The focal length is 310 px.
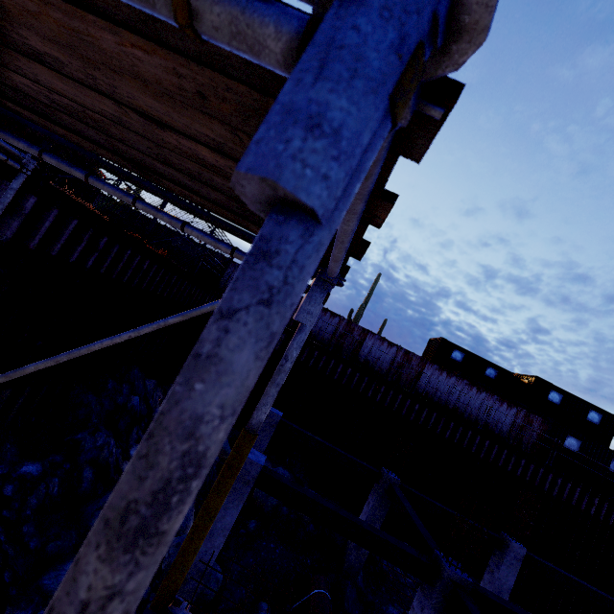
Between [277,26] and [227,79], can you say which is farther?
[227,79]

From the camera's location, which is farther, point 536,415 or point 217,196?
point 536,415

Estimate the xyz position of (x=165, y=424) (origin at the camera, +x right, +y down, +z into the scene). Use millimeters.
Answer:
(-132, 109, 286)

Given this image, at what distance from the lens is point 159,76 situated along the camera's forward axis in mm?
814

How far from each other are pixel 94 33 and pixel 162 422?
102cm

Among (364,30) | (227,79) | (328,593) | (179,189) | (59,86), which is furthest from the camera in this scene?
(328,593)

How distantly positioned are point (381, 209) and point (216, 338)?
2.45 feet

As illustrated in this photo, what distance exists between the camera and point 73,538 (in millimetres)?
7297

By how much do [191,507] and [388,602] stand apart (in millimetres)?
8120

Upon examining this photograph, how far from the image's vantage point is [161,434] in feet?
0.93

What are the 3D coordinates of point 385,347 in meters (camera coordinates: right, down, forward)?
(4.87, 2.54, 19.11)

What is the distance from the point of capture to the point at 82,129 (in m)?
1.60

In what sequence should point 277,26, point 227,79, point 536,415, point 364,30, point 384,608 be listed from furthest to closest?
point 536,415 > point 384,608 > point 227,79 > point 277,26 > point 364,30

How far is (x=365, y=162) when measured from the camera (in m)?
0.34

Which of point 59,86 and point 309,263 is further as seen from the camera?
point 59,86

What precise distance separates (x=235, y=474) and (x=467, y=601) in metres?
7.24

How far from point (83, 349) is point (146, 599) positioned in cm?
917

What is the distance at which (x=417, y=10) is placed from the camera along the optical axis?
32 cm

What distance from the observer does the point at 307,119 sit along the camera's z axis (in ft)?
0.93

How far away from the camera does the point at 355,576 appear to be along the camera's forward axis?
1094cm

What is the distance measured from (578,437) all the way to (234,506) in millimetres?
21659

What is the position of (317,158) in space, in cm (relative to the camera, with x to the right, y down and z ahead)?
(1, -14, 29)

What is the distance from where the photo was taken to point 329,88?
0.29 m
